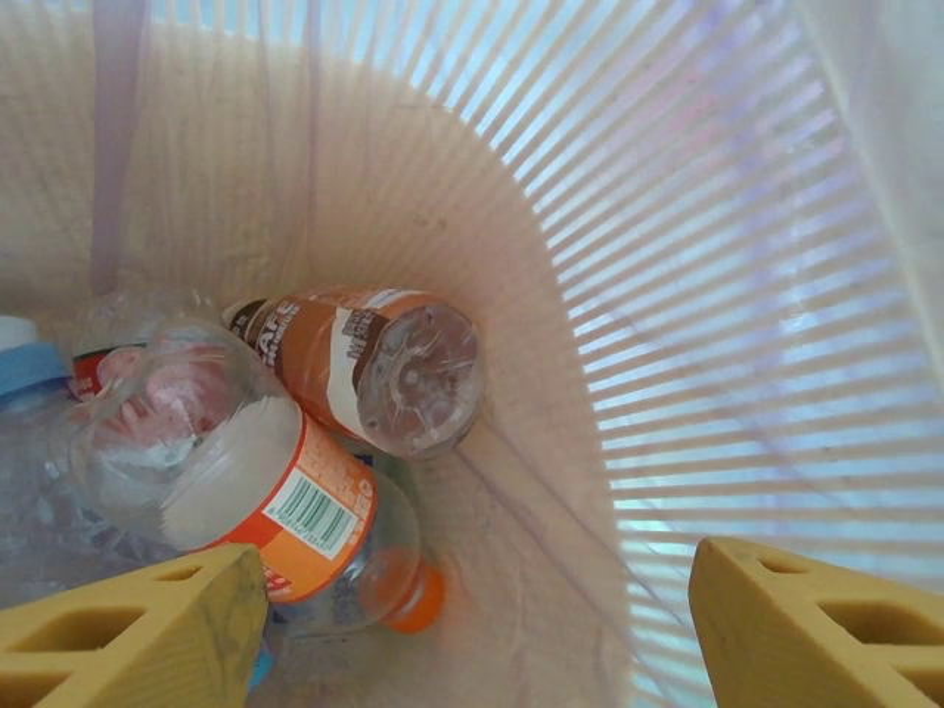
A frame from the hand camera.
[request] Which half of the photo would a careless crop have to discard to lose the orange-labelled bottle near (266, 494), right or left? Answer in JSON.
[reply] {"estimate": "left"}
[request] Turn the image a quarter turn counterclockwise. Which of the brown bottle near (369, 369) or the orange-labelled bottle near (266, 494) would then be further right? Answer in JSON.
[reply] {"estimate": "the orange-labelled bottle"}
